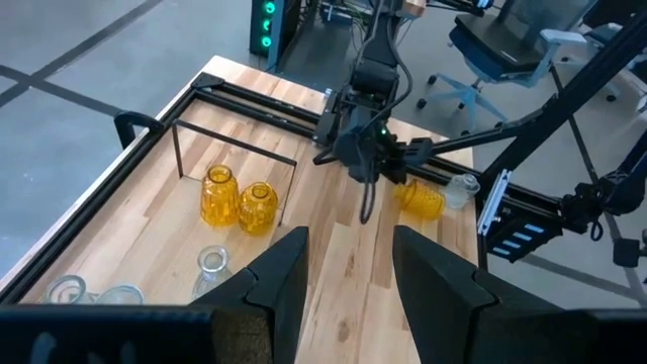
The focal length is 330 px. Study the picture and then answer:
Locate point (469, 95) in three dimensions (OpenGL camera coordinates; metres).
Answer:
(1.068, 0.661, -2.416)

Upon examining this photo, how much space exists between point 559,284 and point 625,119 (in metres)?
2.44

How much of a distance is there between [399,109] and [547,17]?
1.04m

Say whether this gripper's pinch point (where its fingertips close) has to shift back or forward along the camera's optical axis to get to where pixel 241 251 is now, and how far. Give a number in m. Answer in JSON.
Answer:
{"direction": "forward", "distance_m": 0.431}

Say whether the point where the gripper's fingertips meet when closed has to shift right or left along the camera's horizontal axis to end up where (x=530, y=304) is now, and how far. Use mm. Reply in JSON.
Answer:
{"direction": "right", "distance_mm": 27}

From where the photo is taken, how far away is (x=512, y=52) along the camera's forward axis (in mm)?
1939

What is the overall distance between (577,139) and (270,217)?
3.13 meters

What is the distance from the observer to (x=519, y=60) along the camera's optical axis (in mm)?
1892

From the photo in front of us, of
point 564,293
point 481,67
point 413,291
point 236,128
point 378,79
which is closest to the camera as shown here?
point 413,291

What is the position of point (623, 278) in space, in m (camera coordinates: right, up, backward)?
(1.754, -0.553, -1.909)

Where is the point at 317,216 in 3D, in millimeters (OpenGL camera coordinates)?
(-15, -65, -668)

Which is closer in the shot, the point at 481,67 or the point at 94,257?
the point at 94,257

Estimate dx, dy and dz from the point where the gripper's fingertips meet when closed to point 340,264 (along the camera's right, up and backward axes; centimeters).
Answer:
(1.7, -13.1, -50.6)

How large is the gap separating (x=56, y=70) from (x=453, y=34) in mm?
2446

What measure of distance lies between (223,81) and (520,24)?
7.113 feet

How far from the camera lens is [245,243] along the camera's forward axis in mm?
550

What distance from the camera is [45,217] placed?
137.2 cm

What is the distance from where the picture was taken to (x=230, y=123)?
0.77 m

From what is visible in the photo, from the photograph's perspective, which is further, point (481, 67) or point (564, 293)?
point (481, 67)

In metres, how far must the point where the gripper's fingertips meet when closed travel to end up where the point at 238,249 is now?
0.47

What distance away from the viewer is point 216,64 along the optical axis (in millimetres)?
875

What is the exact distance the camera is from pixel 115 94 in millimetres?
1887

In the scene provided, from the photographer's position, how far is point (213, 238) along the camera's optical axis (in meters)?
0.54

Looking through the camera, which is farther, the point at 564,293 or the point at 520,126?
the point at 564,293

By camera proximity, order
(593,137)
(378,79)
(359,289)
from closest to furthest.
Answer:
1. (378,79)
2. (359,289)
3. (593,137)

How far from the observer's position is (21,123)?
1.62m

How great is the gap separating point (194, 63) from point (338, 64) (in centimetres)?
97.6
